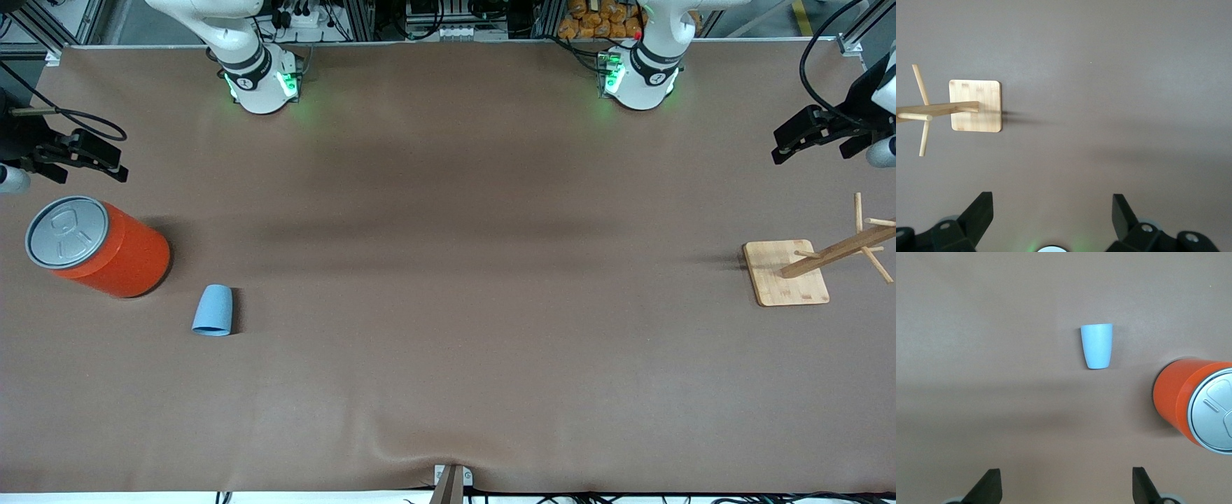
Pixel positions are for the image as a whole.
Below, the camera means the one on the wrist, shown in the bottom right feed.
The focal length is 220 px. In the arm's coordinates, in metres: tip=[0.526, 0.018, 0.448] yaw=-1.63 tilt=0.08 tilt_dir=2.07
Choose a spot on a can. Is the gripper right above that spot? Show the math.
Can: at (1207, 406)
Spot straight below the gripper: (1087, 385)
Error right in the image ≈ 0.226 m
Error up in the image ≈ -0.013 m
Image right, in the arm's axes = (cos(yaw), sin(yaw)) = (cos(-1.63), sin(-1.63)) = (-0.059, -0.998)
Image up, in the arm's axes = (-sin(yaw), cos(yaw)) = (0.998, -0.059)
Move = error right * image right + error up * image up = 0.226 * (-0.059, -0.998) + (-0.013) * (0.998, -0.059) = (-0.026, -0.225) m
Target = tip + move = (0.526, 0.018) + (-0.026, -0.225) = (0.500, -0.207) m
Length of the move = sqrt((-0.026)^2 + (-0.225)^2) = 0.226 m
Lined up (within 0.02 m)? 0.226 >= 0.02, so no
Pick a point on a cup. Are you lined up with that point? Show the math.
Cup: at (1097, 346)
Spot straight below the gripper: (1087, 385)
Error right in the image ≈ 0.027 m
Error up in the image ≈ 0.103 m
Image right, in the arm's axes = (cos(yaw), sin(yaw)) = (cos(-1.63), sin(-1.63)) = (-0.059, -0.998)
Image up, in the arm's axes = (-sin(yaw), cos(yaw)) = (0.998, -0.059)
Move = error right * image right + error up * image up = 0.027 * (-0.059, -0.998) + 0.103 * (0.998, -0.059) = (0.101, -0.033) m
Target = tip + move = (0.526, 0.018) + (0.101, -0.033) = (0.627, -0.015) m
Length of the move = sqrt(0.101^2 + (-0.033)^2) = 0.106 m
Lined up (within 0.02 m)? 0.106 >= 0.02, so no
